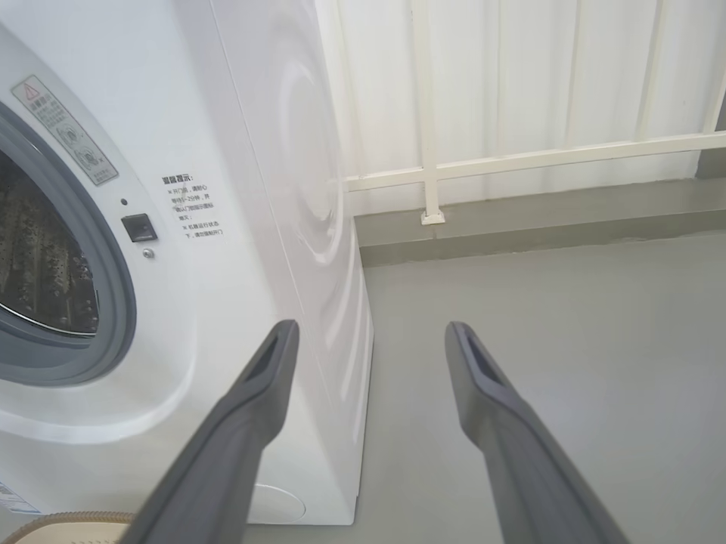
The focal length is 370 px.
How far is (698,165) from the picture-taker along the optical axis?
1053 mm

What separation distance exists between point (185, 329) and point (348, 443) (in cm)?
26.6

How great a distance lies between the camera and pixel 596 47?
0.883 metres

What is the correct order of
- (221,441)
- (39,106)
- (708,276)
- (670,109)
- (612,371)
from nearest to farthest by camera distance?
(221,441) < (39,106) < (612,371) < (708,276) < (670,109)

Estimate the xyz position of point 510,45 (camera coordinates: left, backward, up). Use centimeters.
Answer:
(-35.7, -89.1, 54.8)

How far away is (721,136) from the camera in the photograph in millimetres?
927

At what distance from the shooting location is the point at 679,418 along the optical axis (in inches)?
21.27

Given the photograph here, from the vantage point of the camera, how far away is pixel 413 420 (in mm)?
620

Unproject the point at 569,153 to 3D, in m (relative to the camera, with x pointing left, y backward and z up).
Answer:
(-0.542, -0.974, 0.310)

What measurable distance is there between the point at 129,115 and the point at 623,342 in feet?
2.681

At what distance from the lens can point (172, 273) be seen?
301 mm

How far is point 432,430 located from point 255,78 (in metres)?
0.549

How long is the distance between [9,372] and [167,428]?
18.9 cm

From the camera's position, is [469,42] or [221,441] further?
[469,42]

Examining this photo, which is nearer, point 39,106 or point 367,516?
point 39,106

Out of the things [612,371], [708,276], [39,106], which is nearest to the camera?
[39,106]

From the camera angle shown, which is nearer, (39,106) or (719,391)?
(39,106)

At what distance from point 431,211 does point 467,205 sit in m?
0.183

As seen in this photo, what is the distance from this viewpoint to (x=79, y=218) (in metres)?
0.279

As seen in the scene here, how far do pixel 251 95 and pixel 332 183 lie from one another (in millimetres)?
239

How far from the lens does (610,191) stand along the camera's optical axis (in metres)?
1.088

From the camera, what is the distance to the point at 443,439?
1.906ft

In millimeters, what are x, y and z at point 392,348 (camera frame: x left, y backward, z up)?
(-58, -771, -161)
